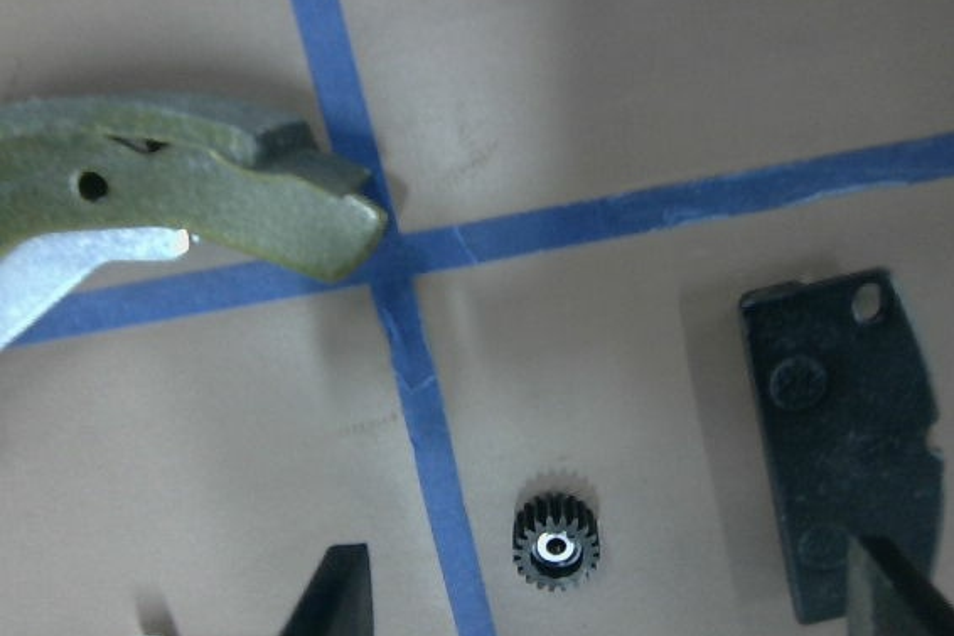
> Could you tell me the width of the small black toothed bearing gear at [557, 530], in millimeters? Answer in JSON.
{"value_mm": 21}
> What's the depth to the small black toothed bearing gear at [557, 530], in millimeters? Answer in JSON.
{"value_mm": 191}
